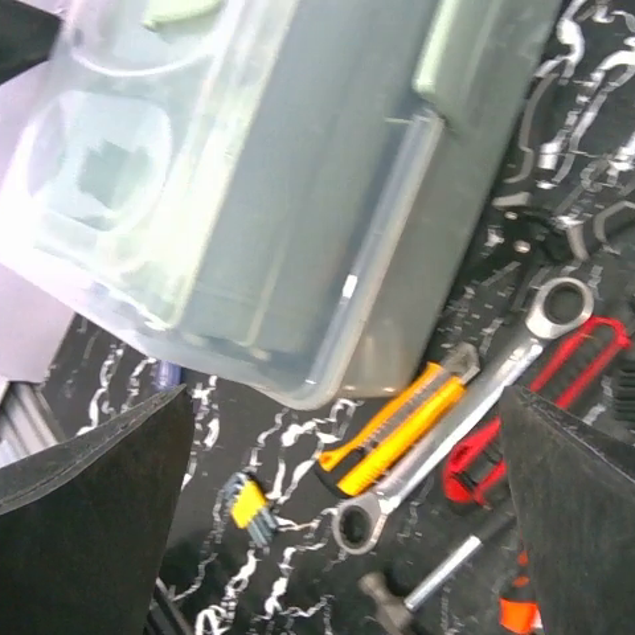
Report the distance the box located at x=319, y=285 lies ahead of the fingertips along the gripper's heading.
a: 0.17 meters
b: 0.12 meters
b: 0.12 meters

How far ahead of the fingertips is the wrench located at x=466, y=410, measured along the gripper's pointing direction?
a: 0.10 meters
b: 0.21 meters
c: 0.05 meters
a: 0.10 meters

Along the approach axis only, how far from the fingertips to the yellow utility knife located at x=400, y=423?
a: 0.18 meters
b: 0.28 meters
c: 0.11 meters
c: 0.11 meters

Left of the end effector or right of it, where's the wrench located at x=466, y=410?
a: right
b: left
a: right

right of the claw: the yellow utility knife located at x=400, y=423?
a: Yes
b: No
a: Yes

